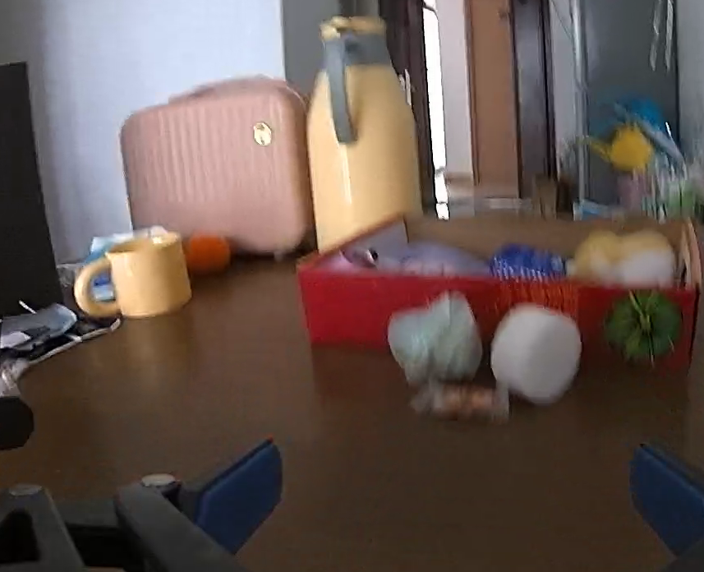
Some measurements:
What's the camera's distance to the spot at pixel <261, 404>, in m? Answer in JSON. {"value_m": 0.449}
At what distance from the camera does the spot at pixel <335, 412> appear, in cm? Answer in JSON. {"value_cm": 42.5}
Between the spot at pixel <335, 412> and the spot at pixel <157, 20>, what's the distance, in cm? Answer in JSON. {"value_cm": 337.1}
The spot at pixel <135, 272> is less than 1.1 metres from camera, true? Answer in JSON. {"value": true}
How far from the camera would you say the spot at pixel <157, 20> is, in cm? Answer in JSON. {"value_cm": 316.4}
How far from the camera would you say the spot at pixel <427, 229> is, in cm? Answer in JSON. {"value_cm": 70.7}
